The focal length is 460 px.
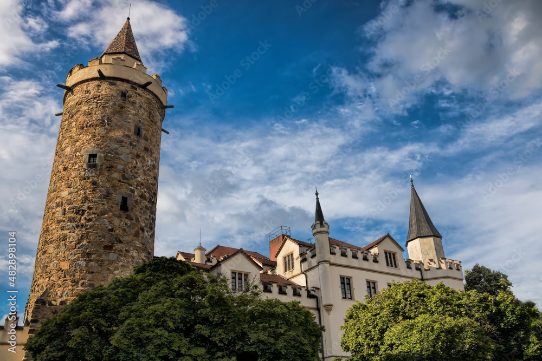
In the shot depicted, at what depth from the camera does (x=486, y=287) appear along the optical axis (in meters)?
44.4

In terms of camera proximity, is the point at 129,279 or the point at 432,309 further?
the point at 432,309

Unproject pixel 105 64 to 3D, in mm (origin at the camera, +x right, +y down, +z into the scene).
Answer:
(-7728, -5413, 21500)

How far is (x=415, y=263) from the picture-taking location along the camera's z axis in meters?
35.8

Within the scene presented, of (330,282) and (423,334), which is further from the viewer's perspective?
(330,282)

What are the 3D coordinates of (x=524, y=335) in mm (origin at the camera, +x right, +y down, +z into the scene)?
(13768, 8453, 25031)

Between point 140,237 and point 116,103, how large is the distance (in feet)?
20.7

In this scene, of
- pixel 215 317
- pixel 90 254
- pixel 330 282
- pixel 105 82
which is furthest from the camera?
pixel 330 282

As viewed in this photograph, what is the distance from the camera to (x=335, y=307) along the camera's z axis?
98.5ft

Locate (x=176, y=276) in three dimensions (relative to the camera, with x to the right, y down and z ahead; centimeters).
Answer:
(-331, 338, 1622)

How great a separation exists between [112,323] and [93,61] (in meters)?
13.0

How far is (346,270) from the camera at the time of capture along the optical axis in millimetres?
31656

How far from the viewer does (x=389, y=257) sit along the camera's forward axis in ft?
113

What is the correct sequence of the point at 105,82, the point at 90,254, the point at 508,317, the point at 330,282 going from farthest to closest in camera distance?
the point at 330,282 > the point at 508,317 > the point at 105,82 > the point at 90,254

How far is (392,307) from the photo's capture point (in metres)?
23.0

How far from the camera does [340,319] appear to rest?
29812mm

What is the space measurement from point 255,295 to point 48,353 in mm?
6901

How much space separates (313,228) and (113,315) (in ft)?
65.1

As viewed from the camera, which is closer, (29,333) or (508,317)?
(29,333)

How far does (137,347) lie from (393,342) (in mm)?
12752

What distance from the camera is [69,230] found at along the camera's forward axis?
18.1 metres

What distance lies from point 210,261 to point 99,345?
21339 millimetres

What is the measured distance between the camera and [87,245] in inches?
699
